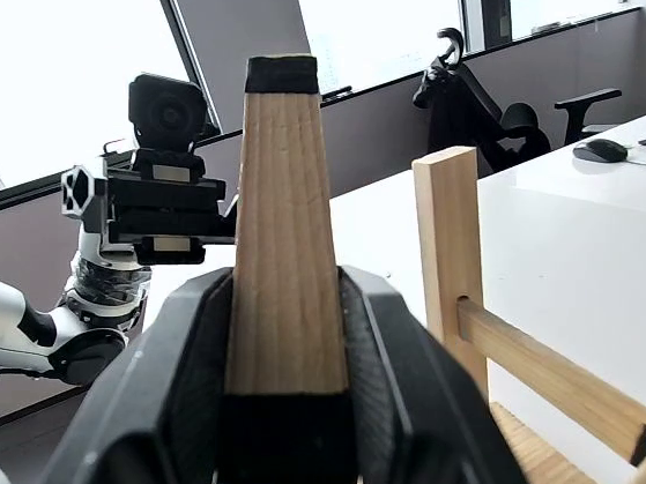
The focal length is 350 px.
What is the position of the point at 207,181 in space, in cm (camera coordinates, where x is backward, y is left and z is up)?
(-20.8, 7.0, 3.6)

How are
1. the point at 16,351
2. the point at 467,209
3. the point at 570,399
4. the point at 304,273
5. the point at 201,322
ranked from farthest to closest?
the point at 16,351 → the point at 467,209 → the point at 570,399 → the point at 304,273 → the point at 201,322

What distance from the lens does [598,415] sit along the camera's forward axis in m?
0.17

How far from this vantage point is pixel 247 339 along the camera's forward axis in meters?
0.09

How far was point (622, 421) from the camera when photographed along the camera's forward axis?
158mm

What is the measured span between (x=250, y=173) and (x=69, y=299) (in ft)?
1.13

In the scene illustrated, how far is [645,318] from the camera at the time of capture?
36.4 cm

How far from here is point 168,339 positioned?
63 millimetres

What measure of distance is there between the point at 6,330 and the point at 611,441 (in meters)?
0.45

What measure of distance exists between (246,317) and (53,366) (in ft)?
1.21

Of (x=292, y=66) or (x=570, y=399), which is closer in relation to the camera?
(x=292, y=66)

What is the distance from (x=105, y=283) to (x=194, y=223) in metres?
0.19

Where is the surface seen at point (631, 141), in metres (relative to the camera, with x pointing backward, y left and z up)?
(-0.793, -0.652, 0.212)

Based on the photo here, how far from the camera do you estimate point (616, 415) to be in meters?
0.16

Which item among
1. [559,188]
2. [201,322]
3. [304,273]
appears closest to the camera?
[201,322]

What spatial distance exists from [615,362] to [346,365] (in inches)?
14.29

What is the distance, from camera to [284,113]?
0.413 ft

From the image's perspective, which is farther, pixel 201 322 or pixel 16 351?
pixel 16 351

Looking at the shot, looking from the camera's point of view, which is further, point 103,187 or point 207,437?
point 103,187

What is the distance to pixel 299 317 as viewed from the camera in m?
0.09

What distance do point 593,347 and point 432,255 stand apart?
23.3 centimetres

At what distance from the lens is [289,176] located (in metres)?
0.12

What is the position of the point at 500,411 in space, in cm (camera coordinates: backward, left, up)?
(-28.2, -14.0, -13.4)
